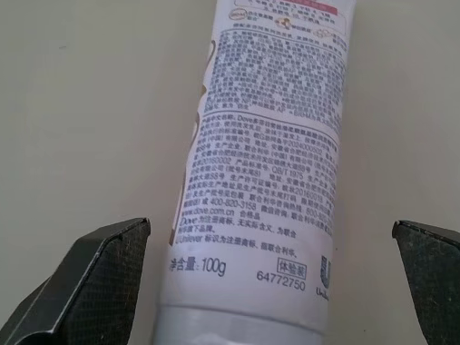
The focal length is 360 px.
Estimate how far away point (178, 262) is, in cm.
9.0
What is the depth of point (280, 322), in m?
0.083
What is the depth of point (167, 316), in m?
0.086
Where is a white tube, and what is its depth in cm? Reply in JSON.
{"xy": [245, 290], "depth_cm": 8.3}
